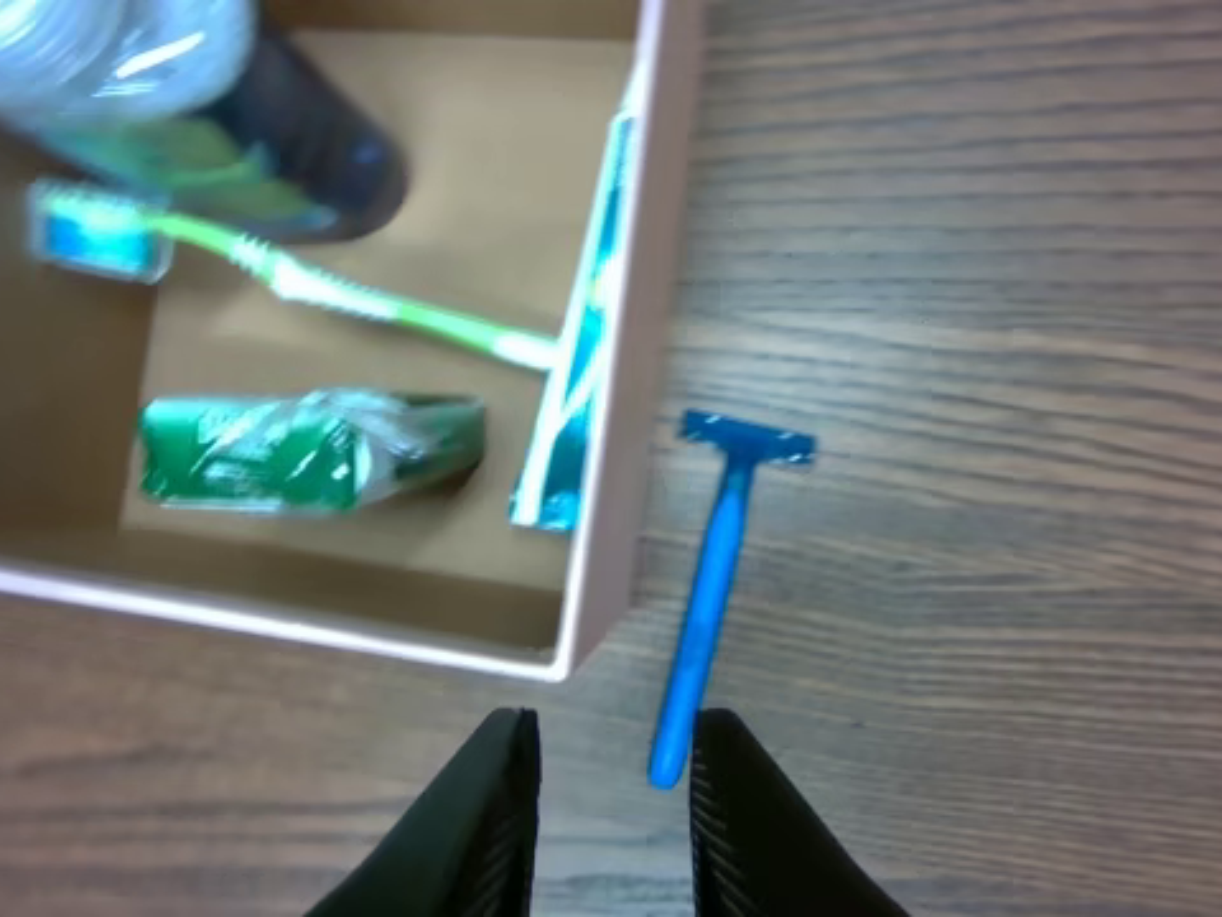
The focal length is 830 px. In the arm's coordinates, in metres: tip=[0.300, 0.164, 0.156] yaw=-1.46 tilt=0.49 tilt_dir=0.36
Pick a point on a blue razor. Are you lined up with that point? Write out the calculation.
Blue razor: at (754, 444)
Spot straight below the gripper: (671, 592)
Error right in the image ≈ 0.025 m
Error up in the image ≈ 0.046 m
Image right, in the arm's axes = (cos(yaw), sin(yaw)) = (cos(-1.46), sin(-1.46)) = (0.111, -0.994)
Image up, in the arm's axes = (-sin(yaw), cos(yaw)) = (0.994, 0.111)
Move = error right * image right + error up * image up = 0.025 * (0.111, -0.994) + 0.046 * (0.994, 0.111) = (0.048, -0.020) m
Target = tip + move = (0.300, 0.164) + (0.048, -0.020) = (0.348, 0.144) m
Distance to move = sqrt(0.048^2 + (-0.020)^2) = 0.052 m
Lined up (within 0.02 m)? 0.052 >= 0.02, so no
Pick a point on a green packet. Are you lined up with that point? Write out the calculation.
Green packet: at (327, 449)
Spot straight below the gripper: (671, 592)
Error right in the image ≈ -0.077 m
Error up in the image ≈ 0.041 m
Image right, in the arm's axes = (cos(yaw), sin(yaw)) = (cos(-1.46), sin(-1.46)) = (0.111, -0.994)
Image up, in the arm's axes = (-sin(yaw), cos(yaw)) = (0.994, 0.111)
Move = error right * image right + error up * image up = -0.077 * (0.111, -0.994) + 0.041 * (0.994, 0.111) = (0.032, 0.081) m
Target = tip + move = (0.300, 0.164) + (0.032, 0.081) = (0.332, 0.245) m
Distance to move = sqrt(0.032^2 + 0.081^2) = 0.087 m
Lined up (within 0.02 m)? 0.087 >= 0.02, so no
